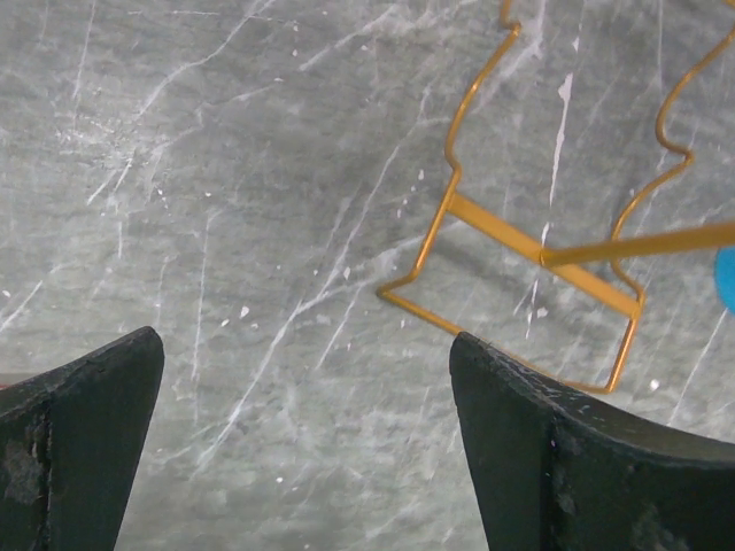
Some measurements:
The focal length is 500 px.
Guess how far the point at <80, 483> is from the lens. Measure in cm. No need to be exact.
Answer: 9 cm
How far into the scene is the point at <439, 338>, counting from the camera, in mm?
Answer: 326 mm
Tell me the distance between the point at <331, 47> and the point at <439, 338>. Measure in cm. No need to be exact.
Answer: 20 cm
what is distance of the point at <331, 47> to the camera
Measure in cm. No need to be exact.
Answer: 31 cm
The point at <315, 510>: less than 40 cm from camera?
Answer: yes
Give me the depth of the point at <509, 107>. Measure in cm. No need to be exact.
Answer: 35 cm
